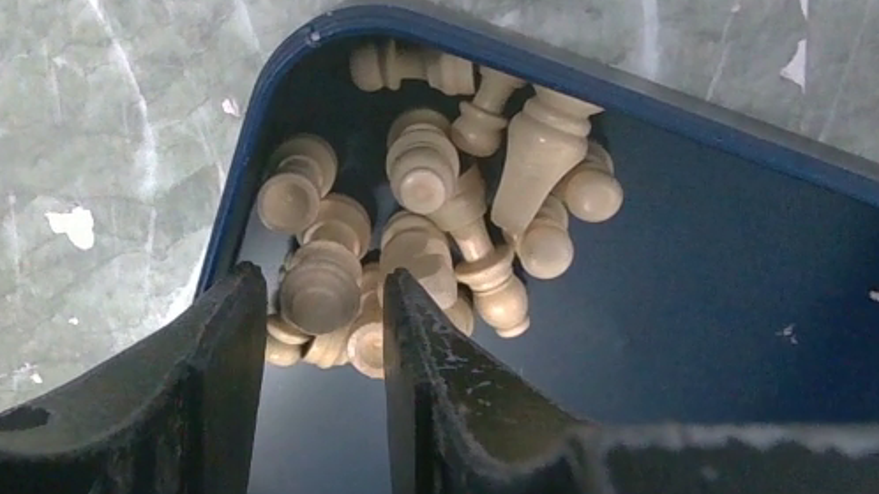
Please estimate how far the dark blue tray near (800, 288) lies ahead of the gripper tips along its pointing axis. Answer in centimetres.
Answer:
That'd be 1.8 centimetres.
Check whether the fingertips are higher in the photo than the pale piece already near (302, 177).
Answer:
No.
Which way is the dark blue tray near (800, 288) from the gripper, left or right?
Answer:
Confirmed: right.
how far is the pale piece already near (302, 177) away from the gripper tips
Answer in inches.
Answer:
Close to 0.8 inches.
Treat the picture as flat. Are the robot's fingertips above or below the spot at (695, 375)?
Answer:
In the picture, the robot's fingertips are above the spot at (695, 375).
